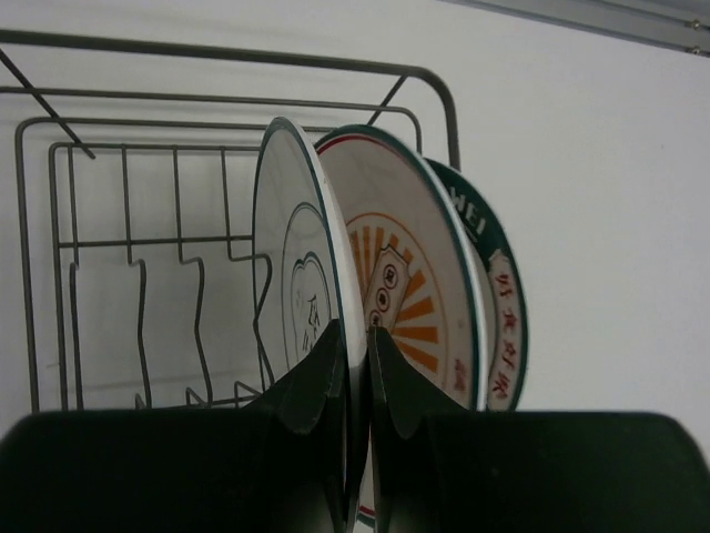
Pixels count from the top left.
Distance of the surface at (494, 113) from camera < 20 in? Reply YES or NO. YES
Compute the depth difference, the surface at (661, 205) minus the surface at (61, 192). (in inches) 6.4
how far is the surface at (165, 261) from the surface at (234, 358) in real life
(in inches) 3.2
Give me the range from the camera to the surface at (234, 358). (in inches) 12.2
